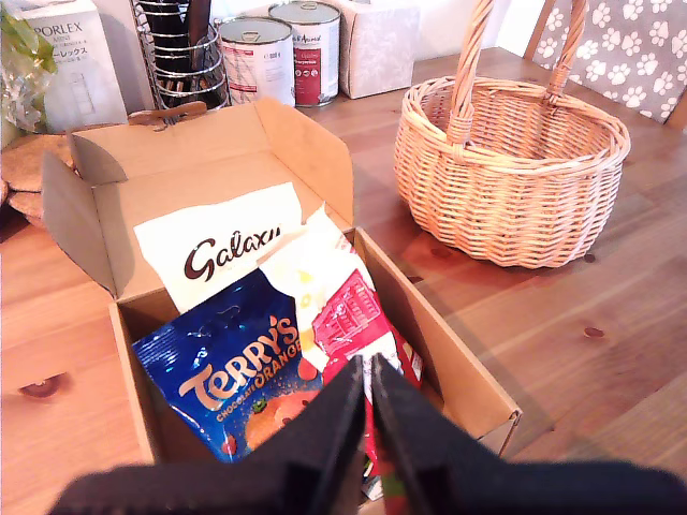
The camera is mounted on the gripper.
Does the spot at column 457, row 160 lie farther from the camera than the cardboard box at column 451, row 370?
yes

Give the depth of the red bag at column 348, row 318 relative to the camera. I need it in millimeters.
approximately 298 mm

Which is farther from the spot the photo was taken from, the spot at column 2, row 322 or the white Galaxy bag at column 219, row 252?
the spot at column 2, row 322

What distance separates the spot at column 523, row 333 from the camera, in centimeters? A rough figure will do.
approximately 42 cm

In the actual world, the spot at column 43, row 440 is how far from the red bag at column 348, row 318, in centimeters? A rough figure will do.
approximately 22 cm

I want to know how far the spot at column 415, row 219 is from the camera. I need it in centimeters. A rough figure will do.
approximately 49 cm

